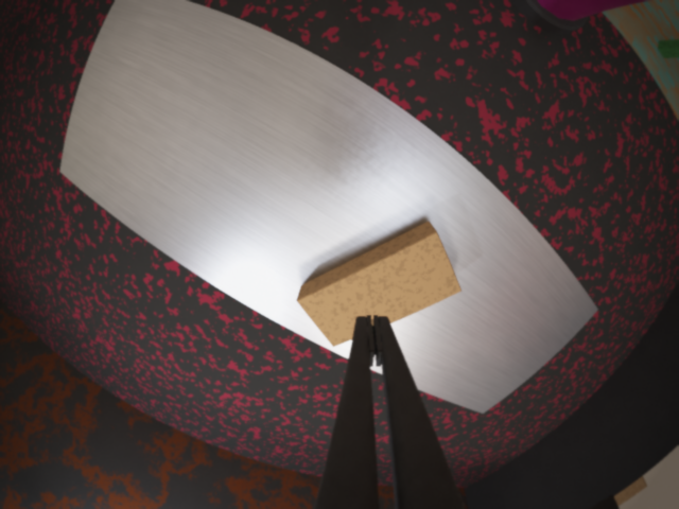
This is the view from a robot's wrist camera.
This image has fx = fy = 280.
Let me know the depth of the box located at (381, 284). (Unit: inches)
8.9in

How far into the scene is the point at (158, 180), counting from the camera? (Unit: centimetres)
22.3cm

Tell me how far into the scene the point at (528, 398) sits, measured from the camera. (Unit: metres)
0.339m

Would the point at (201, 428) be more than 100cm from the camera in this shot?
nope

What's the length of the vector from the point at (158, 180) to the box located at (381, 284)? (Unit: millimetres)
226mm

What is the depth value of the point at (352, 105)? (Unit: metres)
0.193m

